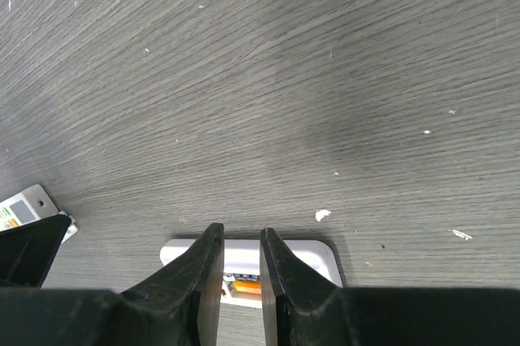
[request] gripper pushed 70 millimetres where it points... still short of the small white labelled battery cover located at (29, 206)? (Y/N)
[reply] Y
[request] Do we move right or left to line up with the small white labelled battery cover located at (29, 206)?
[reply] Horizontally, the small white labelled battery cover located at (29, 206) is offset from the gripper to the left.
